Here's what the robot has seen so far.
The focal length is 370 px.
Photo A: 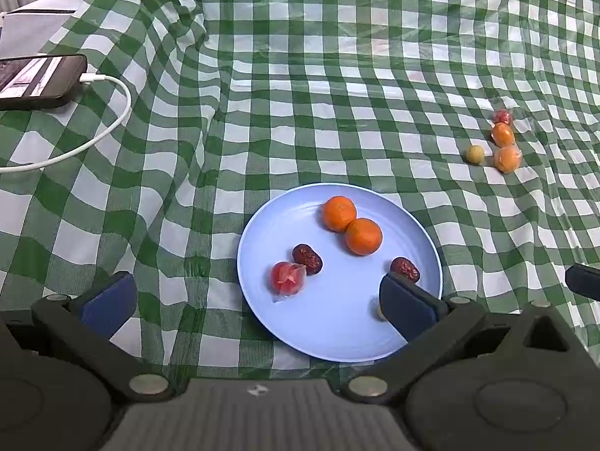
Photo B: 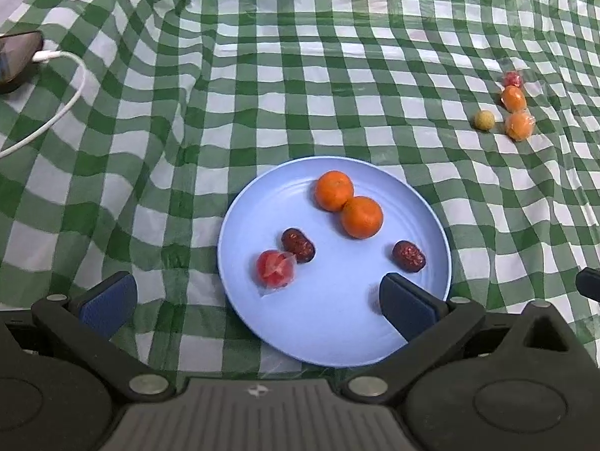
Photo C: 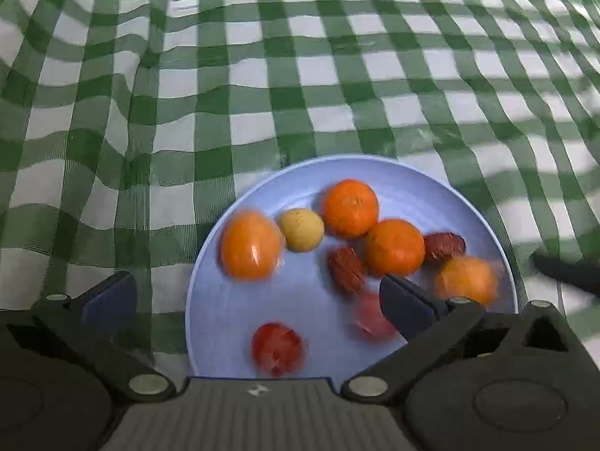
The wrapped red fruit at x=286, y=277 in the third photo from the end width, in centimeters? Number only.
3
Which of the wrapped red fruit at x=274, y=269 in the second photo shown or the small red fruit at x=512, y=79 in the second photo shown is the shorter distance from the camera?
wrapped red fruit
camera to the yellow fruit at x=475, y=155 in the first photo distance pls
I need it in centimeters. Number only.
47
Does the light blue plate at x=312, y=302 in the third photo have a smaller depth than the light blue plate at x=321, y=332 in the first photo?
Yes
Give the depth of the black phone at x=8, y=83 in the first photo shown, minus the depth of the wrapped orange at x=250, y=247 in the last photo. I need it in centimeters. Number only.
7
